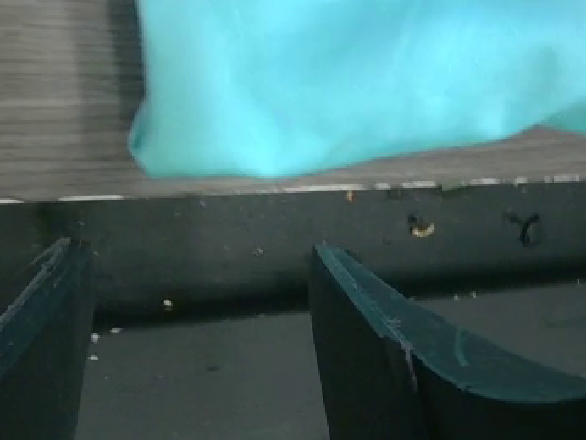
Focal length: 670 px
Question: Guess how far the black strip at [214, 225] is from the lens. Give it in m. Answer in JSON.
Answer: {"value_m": 0.218}

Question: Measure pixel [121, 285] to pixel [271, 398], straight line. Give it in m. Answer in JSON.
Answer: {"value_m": 0.067}

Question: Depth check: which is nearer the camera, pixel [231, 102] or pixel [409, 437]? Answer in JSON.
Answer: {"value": "pixel [409, 437]"}

